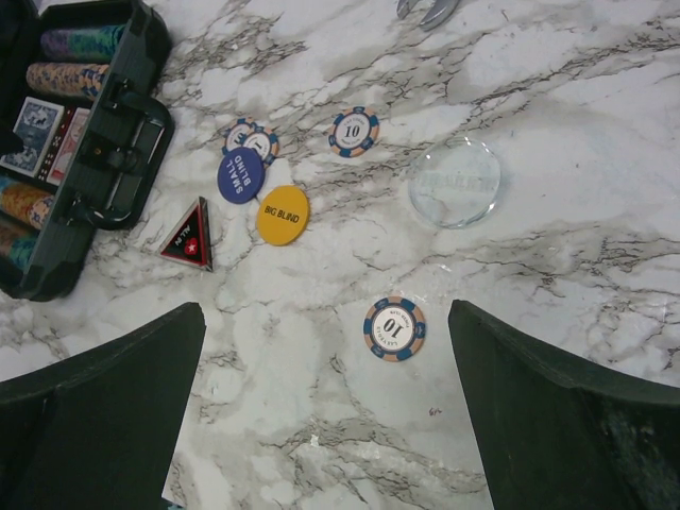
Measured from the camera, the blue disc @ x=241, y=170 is 34.5 cm away.
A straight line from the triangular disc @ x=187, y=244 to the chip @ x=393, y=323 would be 19.8 cm long.
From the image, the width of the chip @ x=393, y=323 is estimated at 4.0 cm.
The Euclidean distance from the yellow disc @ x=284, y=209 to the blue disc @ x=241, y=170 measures 5.8 cm.
